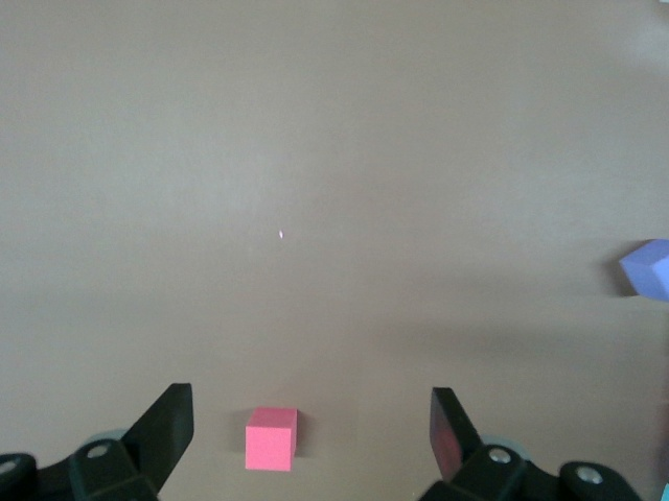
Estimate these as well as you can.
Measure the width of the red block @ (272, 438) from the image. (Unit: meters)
0.066 m.
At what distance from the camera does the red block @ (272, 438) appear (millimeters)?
529 mm.
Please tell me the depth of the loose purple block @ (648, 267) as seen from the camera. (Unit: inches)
20.0 in.
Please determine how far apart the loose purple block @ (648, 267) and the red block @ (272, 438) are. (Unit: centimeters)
53.1 cm.
